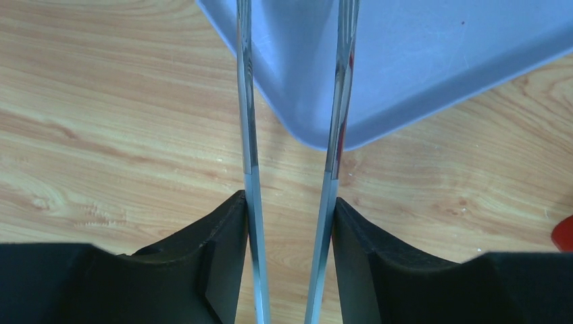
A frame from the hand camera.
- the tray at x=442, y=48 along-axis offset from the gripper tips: 67 mm
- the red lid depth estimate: 216 mm
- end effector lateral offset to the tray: right: 80 mm
